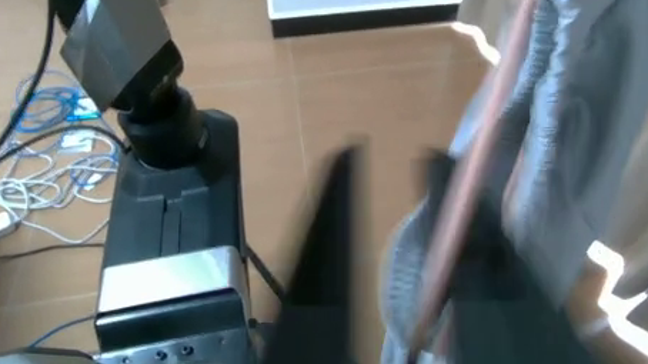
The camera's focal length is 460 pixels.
distance from the surface at x=630, y=261 to the surface at x=133, y=316 is roughly 1.12 m
The estimated depth of the surface at x=133, y=316 from the camera is 0.47 m.
The range offset of the surface at x=396, y=100 beyond the surface at x=630, y=261 is 0.63 m.
Of the two, the surface at x=641, y=326 and the surface at x=430, y=13, the farther is the surface at x=430, y=13.
The surface at x=236, y=30 appears at a camera distance of 2.10 m.
The estimated distance from the surface at x=236, y=30 to the surface at x=396, y=100 is 0.85 m.
In camera coordinates, the surface at x=249, y=123 has a depth of 1.71 m.
